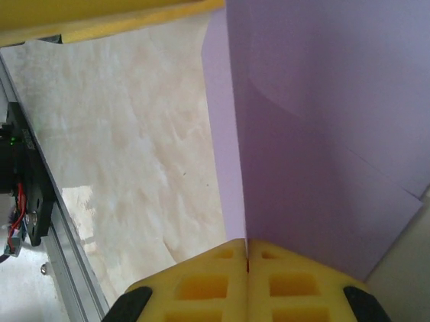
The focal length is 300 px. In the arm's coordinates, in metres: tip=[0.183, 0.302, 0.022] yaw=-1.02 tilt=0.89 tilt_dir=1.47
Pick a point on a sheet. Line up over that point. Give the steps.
Sheet: at (344, 70)
Where the gripper would land: (271, 246)
Gap right in the picture ≈ 0.028 m
Gap up in the picture ≈ 0.055 m
Picture right, in the arm's axes = (cos(yaw), sin(yaw)) = (cos(-1.02), sin(-1.02)) = (0.523, -0.852)
Picture up, in the arm's axes = (-sin(yaw), cos(yaw)) = (0.852, 0.523)
Move = gap right × picture right + gap up × picture up = 0.028 × (0.523, -0.852) + 0.055 × (0.852, 0.523) = (0.062, 0.005) m
Goal = tip + move = (0.183, 0.302) + (0.062, 0.005) = (0.245, 0.307) m
Length of the move = √(0.062² + 0.005²) = 0.062 m
Lined up before moving (within 0.02 m)? 0.062 ≥ 0.02, so no
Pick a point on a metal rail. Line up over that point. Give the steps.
Metal rail: at (65, 262)
Where the gripper would land: (271, 246)
Gap right in the picture ≈ -0.224 m
Gap up in the picture ≈ -0.061 m
Picture right, in the arm's axes = (cos(yaw), sin(yaw)) = (cos(-1.02), sin(-1.02)) = (0.523, -0.852)
Picture up, in the arm's axes = (-sin(yaw), cos(yaw)) = (0.852, 0.523)
Move = gap right × picture right + gap up × picture up = -0.224 × (0.523, -0.852) + (-0.061) × (0.852, 0.523) = (-0.169, 0.159) m
Goal = tip + move = (0.183, 0.302) + (-0.169, 0.159) = (0.014, 0.461) m
Length of the move = √((-0.169)² + 0.159²) = 0.232 m
Lined up before moving (within 0.02 m)? 0.232 ≥ 0.02, so no
